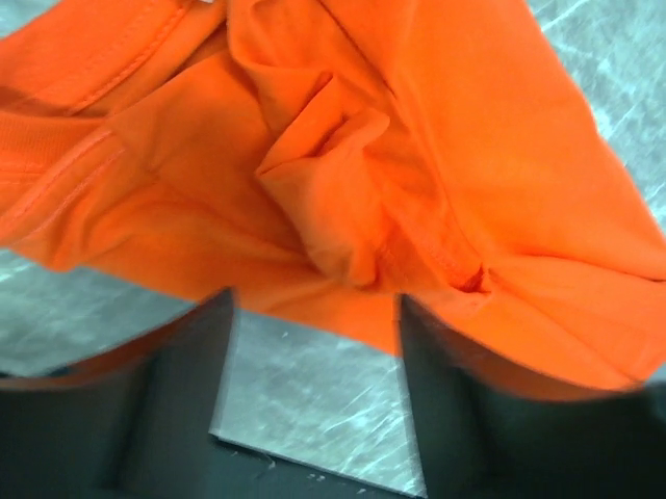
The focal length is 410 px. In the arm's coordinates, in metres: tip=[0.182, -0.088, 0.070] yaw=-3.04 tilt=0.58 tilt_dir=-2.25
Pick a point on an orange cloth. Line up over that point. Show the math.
Orange cloth: pixel (319, 156)
Going straight down, the gripper lands at: (272, 242)
Offset right in the image ≈ 0.015 m
Offset up in the image ≈ 0.045 m
Image right, in the arm's axes = (cos(yaw), sin(yaw)) = (cos(-3.04), sin(-3.04)) = (-0.995, -0.101)
Image up, in the arm's axes = (-sin(yaw), cos(yaw)) = (0.101, -0.995)
Move = offset right × image right + offset up × image up = 0.015 × (-0.995, -0.101) + 0.045 × (0.101, -0.995) = (-0.010, -0.046) m
Target = tip + move = (0.182, -0.088) + (-0.010, -0.046) = (0.172, -0.134) m
Length of the move = √((-0.010)² + (-0.046)²) = 0.047 m
Already lined up (within 0.02 m)? 0.047 ≥ 0.02, so no
